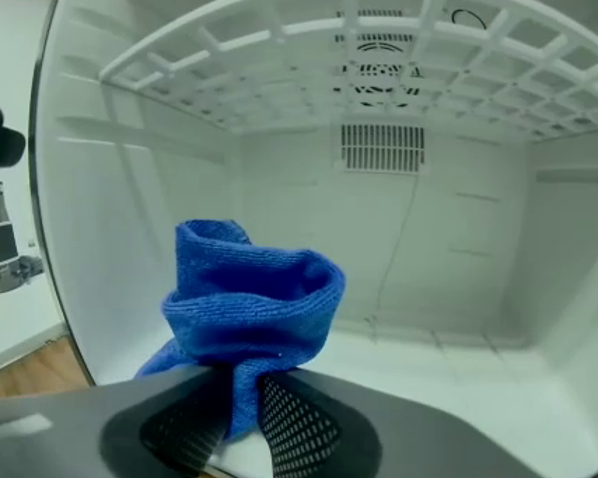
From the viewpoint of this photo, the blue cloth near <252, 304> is 8 cm away.
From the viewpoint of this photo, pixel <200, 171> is 20 cm away.
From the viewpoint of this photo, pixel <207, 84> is 13 cm away.
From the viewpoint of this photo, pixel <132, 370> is 12 cm away.
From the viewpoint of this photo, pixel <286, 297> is 10 cm away.
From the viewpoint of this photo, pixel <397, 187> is 23 cm away.
